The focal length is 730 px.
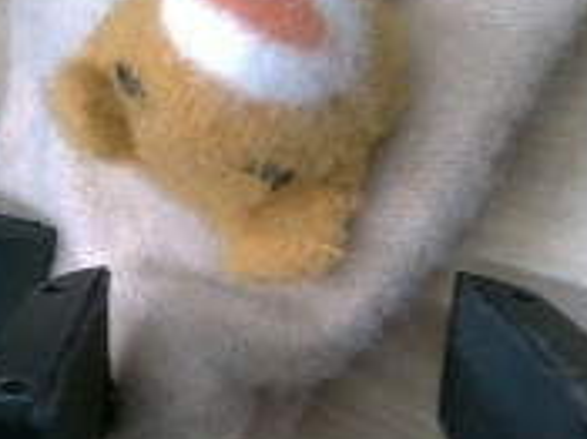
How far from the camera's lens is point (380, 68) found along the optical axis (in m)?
0.079

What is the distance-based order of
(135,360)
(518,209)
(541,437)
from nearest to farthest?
(541,437), (135,360), (518,209)

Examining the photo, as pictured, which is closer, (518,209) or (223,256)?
(223,256)

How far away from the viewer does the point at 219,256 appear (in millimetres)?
85

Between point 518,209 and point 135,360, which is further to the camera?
point 518,209

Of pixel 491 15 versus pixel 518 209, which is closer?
pixel 491 15

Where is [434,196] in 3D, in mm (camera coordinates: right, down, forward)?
(16, -3, 88)

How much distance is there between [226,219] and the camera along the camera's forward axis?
0.080m

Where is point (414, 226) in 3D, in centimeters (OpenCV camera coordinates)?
(1.4, 0.1, 8.8)

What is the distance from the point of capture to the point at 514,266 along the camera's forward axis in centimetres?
11.3

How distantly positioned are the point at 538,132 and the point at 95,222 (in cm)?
6.9

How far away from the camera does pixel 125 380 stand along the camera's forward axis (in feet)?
0.313

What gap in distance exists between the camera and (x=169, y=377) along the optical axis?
0.092 m

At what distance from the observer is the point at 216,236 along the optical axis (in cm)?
8.4

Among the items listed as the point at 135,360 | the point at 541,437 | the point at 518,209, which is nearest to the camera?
the point at 541,437

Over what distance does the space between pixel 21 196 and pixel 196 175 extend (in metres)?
0.055

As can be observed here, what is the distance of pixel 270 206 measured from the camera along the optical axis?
78 mm

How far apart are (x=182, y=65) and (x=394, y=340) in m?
0.063

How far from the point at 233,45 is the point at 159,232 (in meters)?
0.027

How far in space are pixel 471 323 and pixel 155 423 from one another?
41 millimetres

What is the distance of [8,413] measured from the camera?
0.198ft

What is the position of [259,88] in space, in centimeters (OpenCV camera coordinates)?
(-0.4, -1.4, 7.7)
